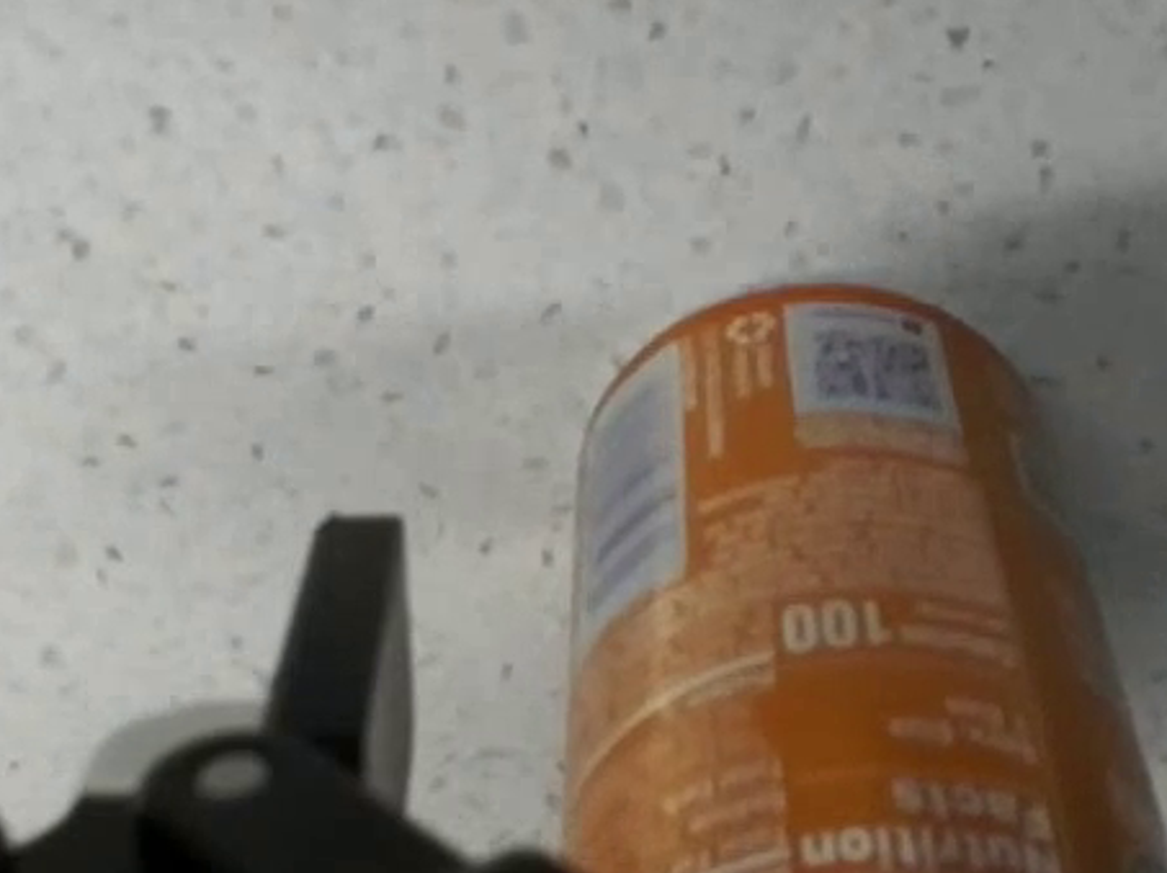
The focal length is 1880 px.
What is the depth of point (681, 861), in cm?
15.4
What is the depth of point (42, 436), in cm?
23.6
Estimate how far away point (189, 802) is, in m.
0.110
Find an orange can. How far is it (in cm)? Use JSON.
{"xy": [856, 776], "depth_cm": 15.4}
